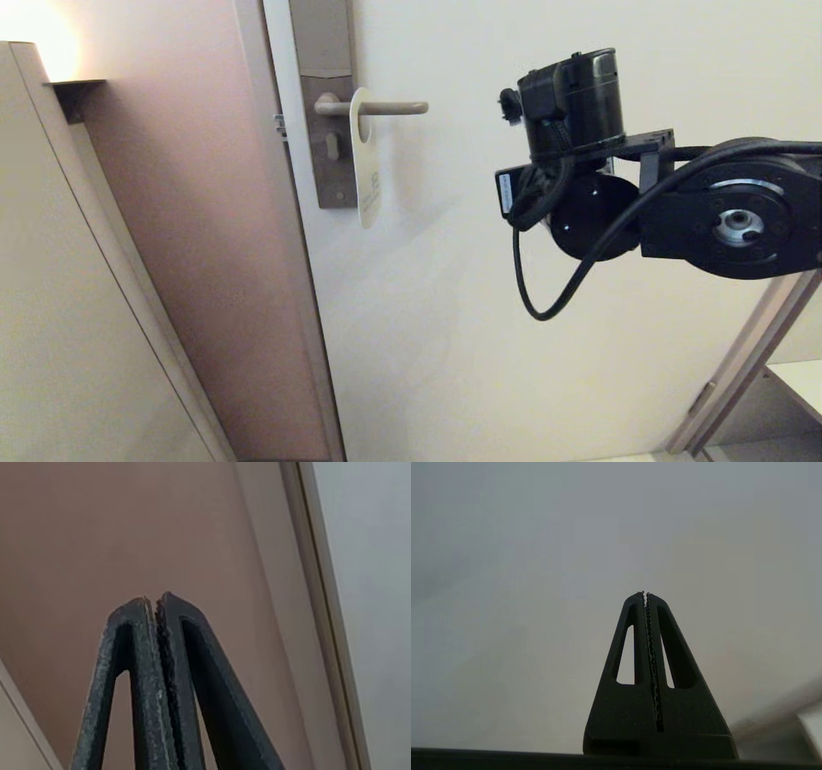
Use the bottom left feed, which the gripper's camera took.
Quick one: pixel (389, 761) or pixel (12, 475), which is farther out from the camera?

pixel (389, 761)

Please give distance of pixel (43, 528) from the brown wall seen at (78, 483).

0.052 m

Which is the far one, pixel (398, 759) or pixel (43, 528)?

pixel (398, 759)

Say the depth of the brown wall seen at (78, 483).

0.535 m

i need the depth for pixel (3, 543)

0.551 m

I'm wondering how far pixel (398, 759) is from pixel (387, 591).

0.197 m

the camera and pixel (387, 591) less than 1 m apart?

yes

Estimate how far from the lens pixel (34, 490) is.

0.532 m

